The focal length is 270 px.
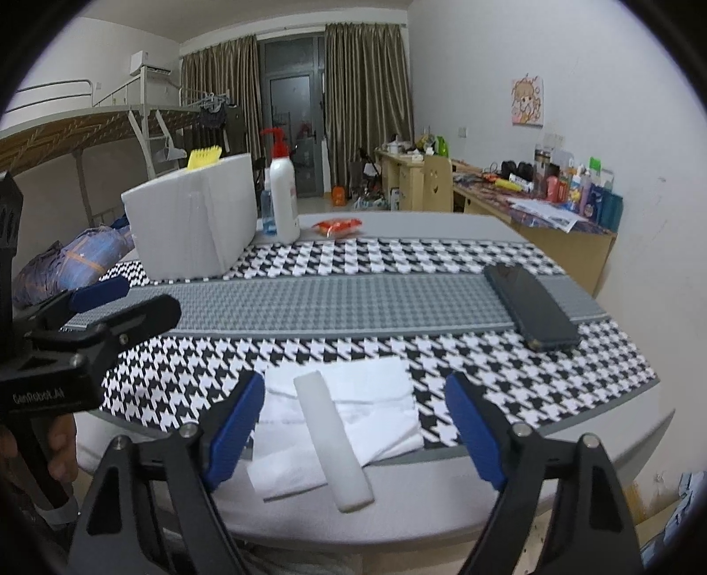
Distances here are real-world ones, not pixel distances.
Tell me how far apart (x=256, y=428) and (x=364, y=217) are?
0.467 m

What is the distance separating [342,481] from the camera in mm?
137

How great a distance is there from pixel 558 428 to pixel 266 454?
0.715 ft

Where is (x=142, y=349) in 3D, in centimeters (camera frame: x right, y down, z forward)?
(-23.9, 5.4, 23.3)

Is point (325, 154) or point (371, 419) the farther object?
point (325, 154)

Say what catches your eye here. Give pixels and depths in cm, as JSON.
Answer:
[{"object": "white foam strip", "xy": [334, 442], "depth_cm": 16.0}, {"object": "dark phone", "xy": [530, 304], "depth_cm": 26.2}, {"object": "white folded cloth", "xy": [379, 398], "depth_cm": 19.0}]

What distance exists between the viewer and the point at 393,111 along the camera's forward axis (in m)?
2.996

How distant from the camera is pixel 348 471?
0.143 m

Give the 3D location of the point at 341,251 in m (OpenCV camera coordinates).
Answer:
(-0.019, -0.076, 0.409)

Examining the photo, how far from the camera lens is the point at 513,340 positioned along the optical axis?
0.772 feet

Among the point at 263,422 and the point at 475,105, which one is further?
the point at 475,105

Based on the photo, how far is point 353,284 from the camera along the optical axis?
1.080 feet

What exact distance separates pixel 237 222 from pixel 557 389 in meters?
0.467

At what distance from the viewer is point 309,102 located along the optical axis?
3033mm

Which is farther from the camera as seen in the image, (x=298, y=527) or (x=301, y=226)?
(x=301, y=226)

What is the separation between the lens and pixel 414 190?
1.710 metres

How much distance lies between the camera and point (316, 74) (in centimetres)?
277.6

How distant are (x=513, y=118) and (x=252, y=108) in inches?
130.06
